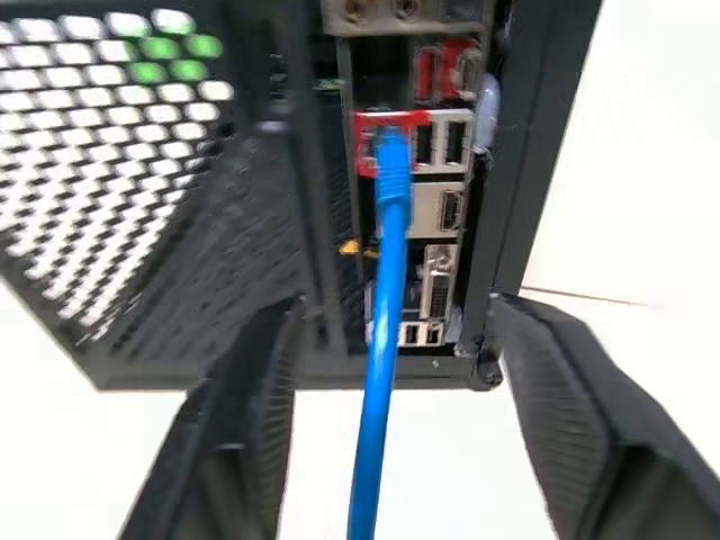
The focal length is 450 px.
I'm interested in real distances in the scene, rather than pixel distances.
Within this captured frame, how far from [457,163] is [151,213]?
0.10 m

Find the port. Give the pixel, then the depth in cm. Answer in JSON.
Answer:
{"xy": [370, 145], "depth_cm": 13.3}

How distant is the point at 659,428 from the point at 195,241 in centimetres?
14.3

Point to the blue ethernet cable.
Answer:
(383, 338)

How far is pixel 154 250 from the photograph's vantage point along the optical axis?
0.530ft

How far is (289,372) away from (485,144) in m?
0.09

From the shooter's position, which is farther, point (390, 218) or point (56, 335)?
point (56, 335)

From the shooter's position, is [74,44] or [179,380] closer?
[74,44]

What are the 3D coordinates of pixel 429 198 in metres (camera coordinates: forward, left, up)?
(0.148, -0.025, 0.024)

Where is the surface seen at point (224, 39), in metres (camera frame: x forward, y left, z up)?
(0.113, 0.033, 0.059)

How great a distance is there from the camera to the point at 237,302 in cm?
18.0

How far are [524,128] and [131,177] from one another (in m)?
0.12

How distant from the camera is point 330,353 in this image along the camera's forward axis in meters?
0.20

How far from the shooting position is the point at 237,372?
0.07 meters

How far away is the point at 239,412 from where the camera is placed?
2.55 inches

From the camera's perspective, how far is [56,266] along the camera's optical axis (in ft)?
0.55

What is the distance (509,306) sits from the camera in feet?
0.31

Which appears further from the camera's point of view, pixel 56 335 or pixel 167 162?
pixel 56 335

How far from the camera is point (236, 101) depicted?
0.12 m
